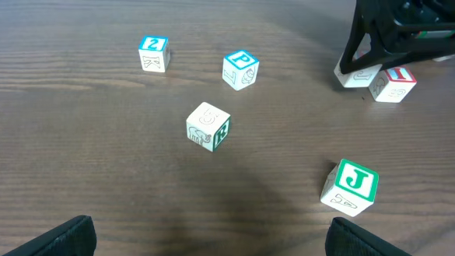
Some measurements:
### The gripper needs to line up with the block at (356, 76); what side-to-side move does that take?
Right by 15.6 centimeters

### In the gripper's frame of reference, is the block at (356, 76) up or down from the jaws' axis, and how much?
Up by 1.6 centimeters

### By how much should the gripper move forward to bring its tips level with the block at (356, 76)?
19.7 centimeters

